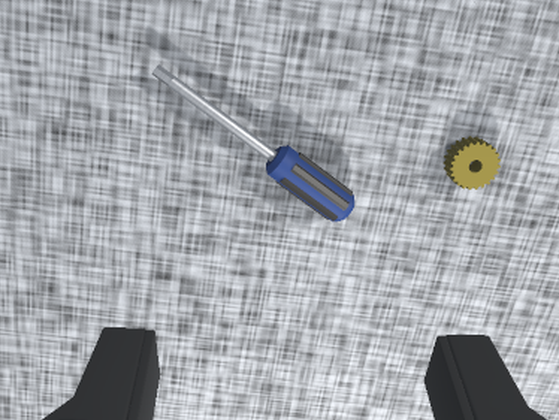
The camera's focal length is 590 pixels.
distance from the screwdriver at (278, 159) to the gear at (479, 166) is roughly 0.111 m
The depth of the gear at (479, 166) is 0.329 m.
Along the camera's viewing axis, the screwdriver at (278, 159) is 0.310 m out.
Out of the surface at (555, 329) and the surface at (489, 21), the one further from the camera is the surface at (555, 329).
